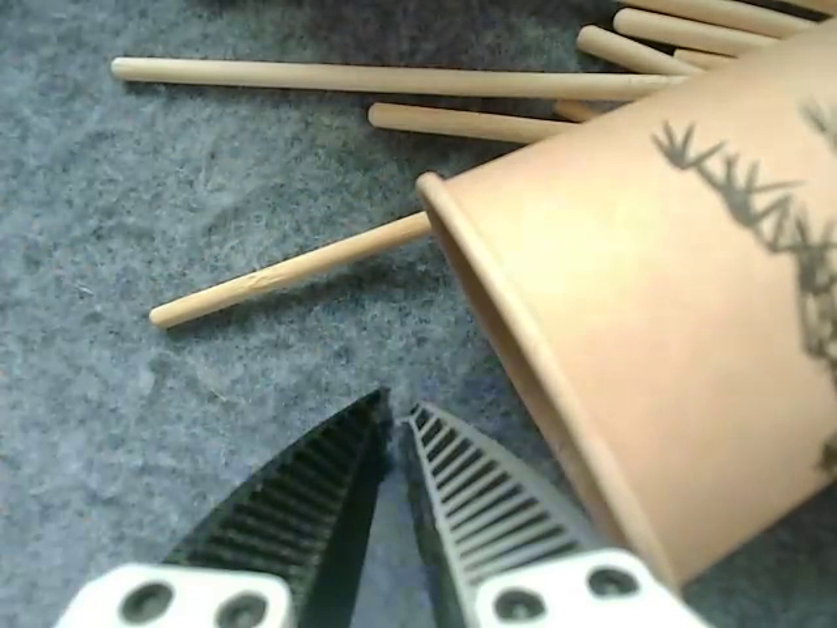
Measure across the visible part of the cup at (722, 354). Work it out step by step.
Actual span ≈ 5.6 cm
Endpoints: (628, 106), (784, 514)
Apparent span = √((784 − 628)² + (514 − 106)²) = 437 px
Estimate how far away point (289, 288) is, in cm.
14.2
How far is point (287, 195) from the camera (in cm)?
14.5
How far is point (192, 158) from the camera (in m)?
0.15
